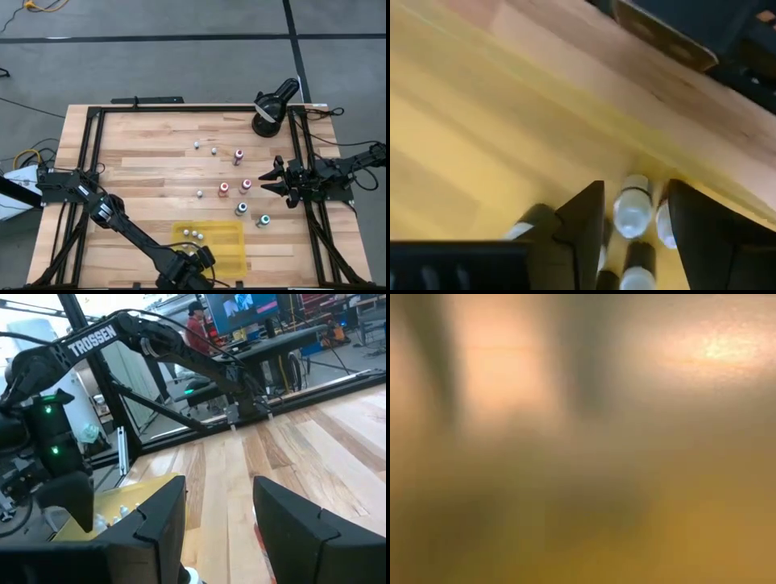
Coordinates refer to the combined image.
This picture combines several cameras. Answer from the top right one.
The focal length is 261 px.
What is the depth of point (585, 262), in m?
0.070
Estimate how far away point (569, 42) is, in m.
0.137
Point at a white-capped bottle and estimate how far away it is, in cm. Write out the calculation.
Position in the image: (632, 210)
Endpoints: (613, 206), (652, 206)
Size in the image = 652 - 613 = 39 px
True size ≈ 1.8 cm
Depth = focal length × true size / size in the image = 261 × 1.8 / 39 = 12.0 cm
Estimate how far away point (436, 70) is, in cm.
15.4
